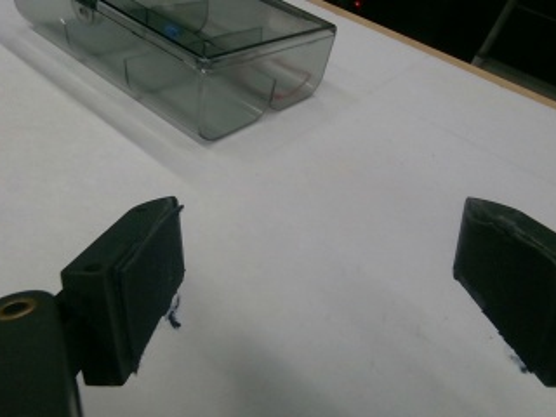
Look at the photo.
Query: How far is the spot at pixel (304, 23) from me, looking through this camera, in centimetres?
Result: 26.2 cm or so.
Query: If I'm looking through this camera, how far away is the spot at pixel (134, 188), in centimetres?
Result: Roughly 17.8 cm from the viewpoint.
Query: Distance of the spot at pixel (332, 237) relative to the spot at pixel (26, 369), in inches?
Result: Close to 5.6 in.
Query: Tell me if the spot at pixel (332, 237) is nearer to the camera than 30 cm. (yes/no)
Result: Yes
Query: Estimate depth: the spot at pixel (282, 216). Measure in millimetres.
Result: About 182 mm.
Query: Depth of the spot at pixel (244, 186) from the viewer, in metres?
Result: 0.193 m.
